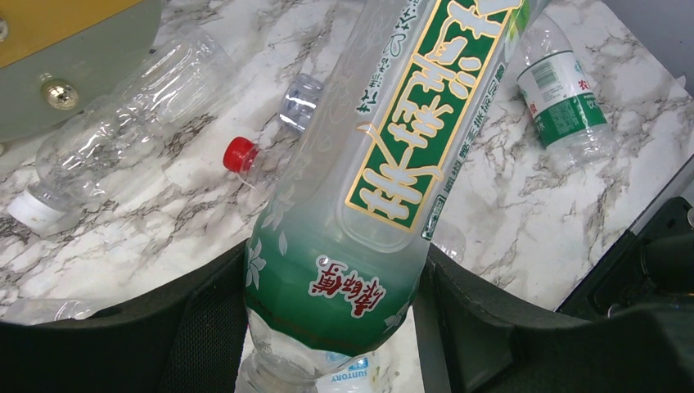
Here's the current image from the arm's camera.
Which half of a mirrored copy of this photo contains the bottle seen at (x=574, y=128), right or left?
left

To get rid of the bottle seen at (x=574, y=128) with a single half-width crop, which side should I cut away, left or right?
right

